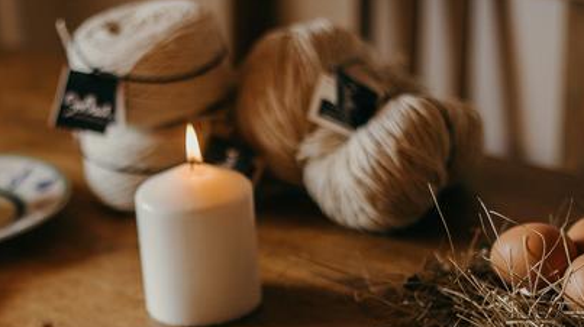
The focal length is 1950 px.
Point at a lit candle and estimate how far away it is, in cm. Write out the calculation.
Position in the image: (197, 242)
Endpoints: (189, 123), (205, 324)
Size in the image = √((205 - 189)² + (324 - 123)²) = 202 px
Actual size ≈ 13.0 cm
Distance from the camera = focal length × actual size / size in the image = 1950 × 13.0 / 202 = 125.5 cm
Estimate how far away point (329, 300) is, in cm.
129.4
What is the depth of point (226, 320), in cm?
127.2
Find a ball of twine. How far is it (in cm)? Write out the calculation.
Position in the image: (367, 152)
Endpoints: (245, 65), (448, 184)
Size in the image = √((448 - 245)² + (184 - 65)²) = 235 px
Actual size ≈ 16.4 cm
Distance from the camera = focal length × actual size / size in the image = 1950 × 16.4 / 235 = 136.1 cm
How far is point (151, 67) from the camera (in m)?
1.349
